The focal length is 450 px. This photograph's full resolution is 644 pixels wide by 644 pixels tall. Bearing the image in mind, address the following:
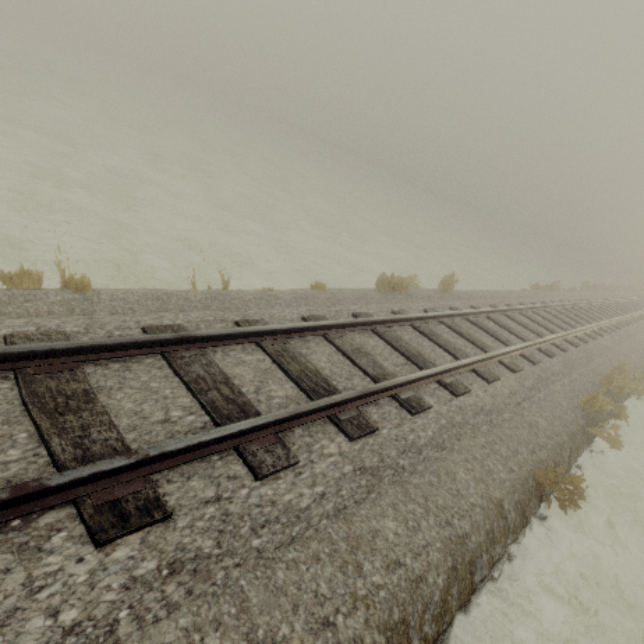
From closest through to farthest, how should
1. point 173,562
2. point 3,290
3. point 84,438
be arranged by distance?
point 173,562, point 84,438, point 3,290

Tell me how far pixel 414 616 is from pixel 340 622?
920 mm

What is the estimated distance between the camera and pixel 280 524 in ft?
13.1

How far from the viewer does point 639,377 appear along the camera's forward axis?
15622 mm

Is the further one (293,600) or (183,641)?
(293,600)

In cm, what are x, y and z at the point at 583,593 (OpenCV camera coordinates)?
(372, 383, 658)

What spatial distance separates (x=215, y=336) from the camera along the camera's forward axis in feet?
18.6

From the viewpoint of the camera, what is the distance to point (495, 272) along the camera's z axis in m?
28.7

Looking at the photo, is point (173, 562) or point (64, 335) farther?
point (64, 335)

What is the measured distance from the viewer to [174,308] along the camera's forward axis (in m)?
6.55

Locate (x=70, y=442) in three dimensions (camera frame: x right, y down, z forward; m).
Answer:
(-2.03, 0.96, 3.68)

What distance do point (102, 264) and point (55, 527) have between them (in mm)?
7077

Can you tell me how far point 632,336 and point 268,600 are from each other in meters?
22.5

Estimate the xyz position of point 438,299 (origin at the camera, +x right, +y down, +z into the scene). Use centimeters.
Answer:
(338, -70, 1289)

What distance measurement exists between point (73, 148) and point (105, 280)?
9.36 meters

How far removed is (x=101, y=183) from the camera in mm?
13297

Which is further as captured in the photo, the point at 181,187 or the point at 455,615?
the point at 181,187

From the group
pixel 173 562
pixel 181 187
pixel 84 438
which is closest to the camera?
pixel 173 562

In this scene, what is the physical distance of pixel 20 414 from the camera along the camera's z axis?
149 inches

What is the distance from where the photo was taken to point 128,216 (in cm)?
1200

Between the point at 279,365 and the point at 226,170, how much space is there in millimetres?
19186

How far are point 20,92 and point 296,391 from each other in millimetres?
20596
